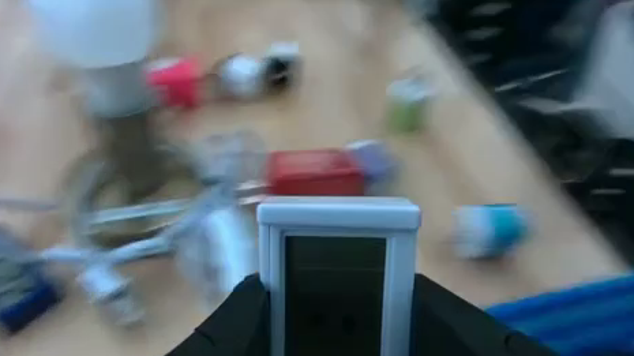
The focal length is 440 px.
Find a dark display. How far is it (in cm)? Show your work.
Pixel: (333, 265)
Edge pixels: (285, 331), (380, 335)
Span in pixels = sqrt((380 - 285)**2 + (335 - 331)**2) = 95 px
Real span ~ 2.0 cm
Distance from the camera = focal length * real span / span in pixels = 440 * 2.0 / 95 = 9.3 cm
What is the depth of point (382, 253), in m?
0.09
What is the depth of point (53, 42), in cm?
19.7
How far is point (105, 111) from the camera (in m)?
0.23
